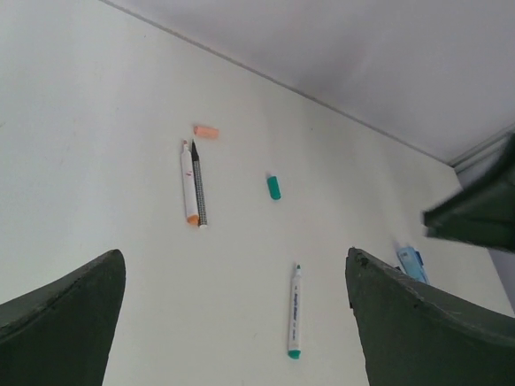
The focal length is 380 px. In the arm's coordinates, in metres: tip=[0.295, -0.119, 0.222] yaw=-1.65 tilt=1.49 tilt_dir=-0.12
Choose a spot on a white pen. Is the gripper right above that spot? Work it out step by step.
White pen: pixel (293, 347)
Going straight down, the gripper lands at: (97, 365)
Gap right in the picture ≈ 0.194 m
Gap up in the picture ≈ 0.040 m
Picture right, in the arm's axes = (cos(yaw), sin(yaw)) = (cos(-1.65), sin(-1.65)) = (-0.079, -0.997)
Picture up, in the arm's axes = (-sin(yaw), cos(yaw)) = (0.997, -0.079)
Move = gap right · picture right + gap up · picture up = 0.194 · (-0.079, -0.997) + 0.040 · (0.997, -0.079) = (0.025, -0.197) m
New position = tip + move = (0.295, -0.119) + (0.025, -0.197) = (0.320, -0.316) m
Length of the move = √(0.025² + (-0.197)²) = 0.199 m
Lined up (within 0.02 m)? 0.199 ≥ 0.02, so no
